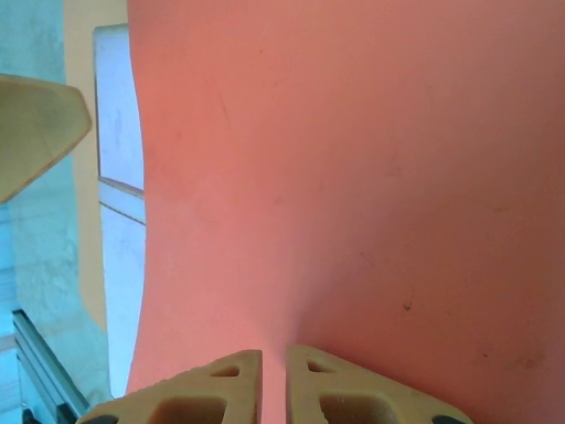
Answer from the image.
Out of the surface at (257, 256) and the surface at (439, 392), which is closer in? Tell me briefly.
The closer one is the surface at (439, 392).
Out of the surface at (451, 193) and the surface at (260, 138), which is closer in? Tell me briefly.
The closer one is the surface at (451, 193).
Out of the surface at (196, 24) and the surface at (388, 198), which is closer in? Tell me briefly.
The closer one is the surface at (388, 198).
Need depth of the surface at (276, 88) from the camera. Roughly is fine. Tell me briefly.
Close to 9 centimeters.
